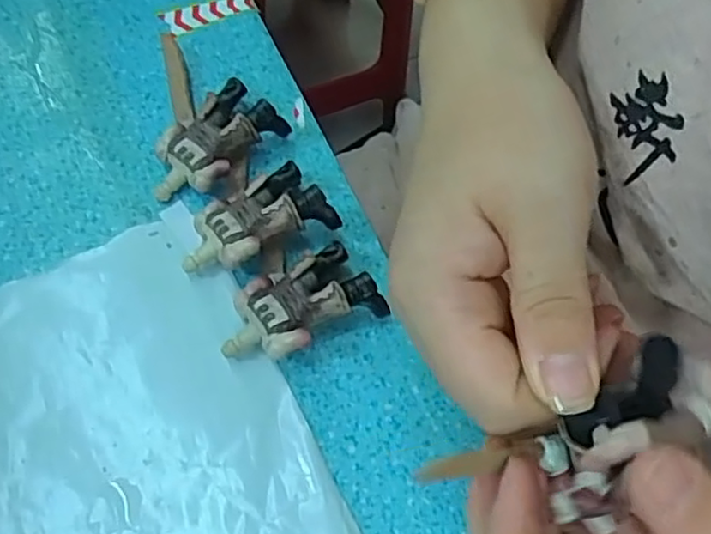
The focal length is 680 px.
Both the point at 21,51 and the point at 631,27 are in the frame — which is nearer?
the point at 631,27

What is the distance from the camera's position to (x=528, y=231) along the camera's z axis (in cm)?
17.9

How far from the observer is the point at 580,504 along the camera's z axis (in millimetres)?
164

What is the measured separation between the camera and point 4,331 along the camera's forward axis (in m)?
0.250

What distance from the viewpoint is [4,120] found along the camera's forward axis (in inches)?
11.40

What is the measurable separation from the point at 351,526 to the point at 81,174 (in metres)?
0.179

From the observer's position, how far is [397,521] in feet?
0.793

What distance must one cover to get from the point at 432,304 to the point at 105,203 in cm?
16.1

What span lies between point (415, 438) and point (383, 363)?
3.0 cm

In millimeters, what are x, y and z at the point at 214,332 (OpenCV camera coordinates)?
(-55, 25, 262)

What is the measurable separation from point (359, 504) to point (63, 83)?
22.1cm

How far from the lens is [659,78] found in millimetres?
197

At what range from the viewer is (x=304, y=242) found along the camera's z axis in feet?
0.937

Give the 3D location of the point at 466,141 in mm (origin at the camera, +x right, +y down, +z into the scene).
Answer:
(31, -35, 193)

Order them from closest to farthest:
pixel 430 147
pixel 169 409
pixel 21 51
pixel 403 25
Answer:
pixel 430 147 → pixel 169 409 → pixel 21 51 → pixel 403 25

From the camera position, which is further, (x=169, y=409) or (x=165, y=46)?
(x=165, y=46)

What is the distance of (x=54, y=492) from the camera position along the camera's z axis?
229mm

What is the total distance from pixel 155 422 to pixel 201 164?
0.104 metres

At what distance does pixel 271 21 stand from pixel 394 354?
3.473 ft

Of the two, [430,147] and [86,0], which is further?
[86,0]

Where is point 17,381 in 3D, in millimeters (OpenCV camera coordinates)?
(-123, 42, 241)

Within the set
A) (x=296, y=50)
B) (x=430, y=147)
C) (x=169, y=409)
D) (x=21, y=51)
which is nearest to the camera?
(x=430, y=147)

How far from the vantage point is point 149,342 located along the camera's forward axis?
0.256 metres
